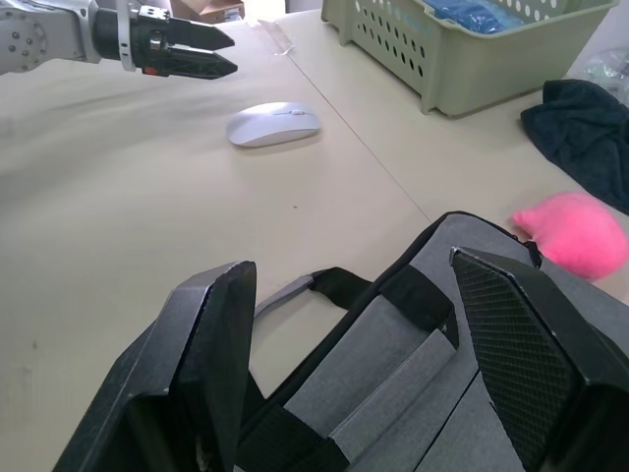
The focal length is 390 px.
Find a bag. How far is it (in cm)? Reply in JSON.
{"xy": [389, 395], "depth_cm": 22.6}
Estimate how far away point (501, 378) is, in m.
0.08
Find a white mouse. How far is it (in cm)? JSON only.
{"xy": [269, 123], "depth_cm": 45.0}
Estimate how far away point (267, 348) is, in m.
0.30
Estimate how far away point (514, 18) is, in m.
0.61
